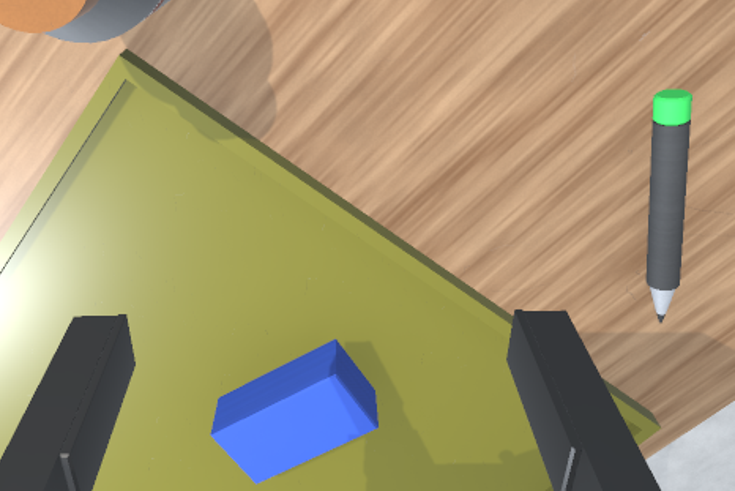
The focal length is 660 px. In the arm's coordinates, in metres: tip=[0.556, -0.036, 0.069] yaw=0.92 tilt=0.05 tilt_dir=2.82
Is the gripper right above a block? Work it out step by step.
Block: pixel (295, 412)
Spot straight below the gripper: (326, 100)
Offset right in the picture: about -0.013 m
Offset up in the picture: about -0.135 m
Picture right, in the arm's axes = (cos(yaw), sin(yaw)) = (cos(0.92), sin(0.92)) = (0.606, 0.796)
Picture up, in the arm's axes = (-sin(yaw), cos(yaw)) = (-0.796, 0.606)
Move = offset right * picture right + offset up * picture up = -0.013 * (0.606, 0.796) + (-0.135) * (-0.796, 0.606) = (0.100, -0.092) m
Target = tip + move = (0.556, -0.036) + (0.100, -0.092) = (0.656, -0.128) m
Length of the move = sqrt(0.100^2 + (-0.092)^2) = 0.136 m
Lined up (within 0.02 m)? 0.136 >= 0.02, so no
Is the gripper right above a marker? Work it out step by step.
Marker: pixel (667, 193)
Spot straight below the gripper: (326, 100)
Offset right in the picture: about 0.137 m
Offset up in the picture: about -0.035 m
Picture right, in the arm's axes = (cos(yaw), sin(yaw)) = (cos(0.92), sin(0.92)) = (0.606, 0.796)
Picture up, in the arm's axes = (-sin(yaw), cos(yaw)) = (-0.796, 0.606)
Move = offset right * picture right + offset up * picture up = 0.137 * (0.606, 0.796) + (-0.035) * (-0.796, 0.606) = (0.111, 0.088) m
Target = tip + move = (0.556, -0.036) + (0.111, 0.088) = (0.667, 0.052) m
Length of the move = sqrt(0.111^2 + 0.088^2) = 0.142 m
Lined up (within 0.02 m)? 0.142 >= 0.02, so no
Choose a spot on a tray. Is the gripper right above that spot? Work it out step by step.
Tray: pixel (226, 313)
Spot straight below the gripper: (326, 100)
Offset right in the picture: about -0.046 m
Offset up in the picture: about -0.100 m
Picture right, in the arm's axes = (cos(yaw), sin(yaw)) = (cos(0.92), sin(0.92)) = (0.606, 0.796)
Picture up, in the arm's axes = (-sin(yaw), cos(yaw)) = (-0.796, 0.606)
Move = offset right * picture right + offset up * picture up = -0.046 * (0.606, 0.796) + (-0.100) * (-0.796, 0.606) = (0.052, -0.097) m
Target = tip + move = (0.556, -0.036) + (0.052, -0.097) = (0.608, -0.133) m
Length of the move = sqrt(0.052^2 + (-0.097)^2) = 0.110 m
Lined up (within 0.02 m)? 0.110 >= 0.02, so no
